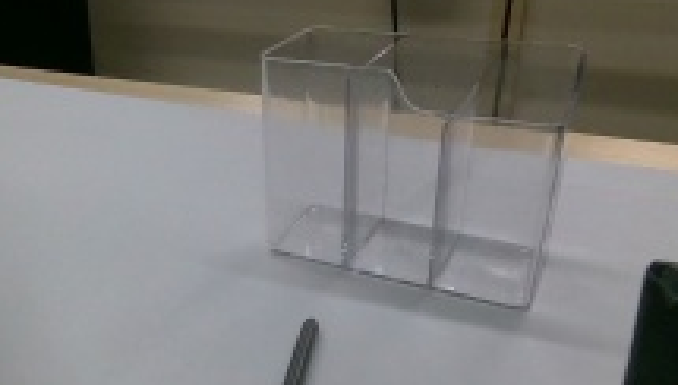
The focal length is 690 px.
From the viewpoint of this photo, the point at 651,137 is 61.6 inches away.
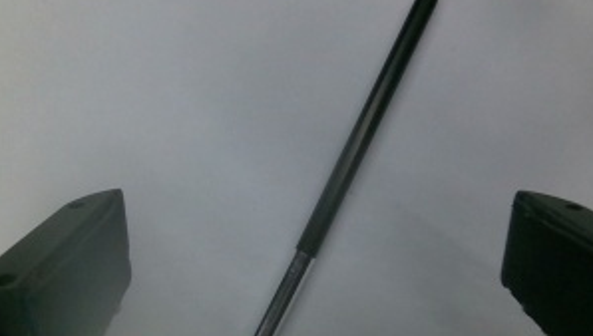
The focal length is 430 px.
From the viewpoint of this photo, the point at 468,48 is 6.0 inches away.
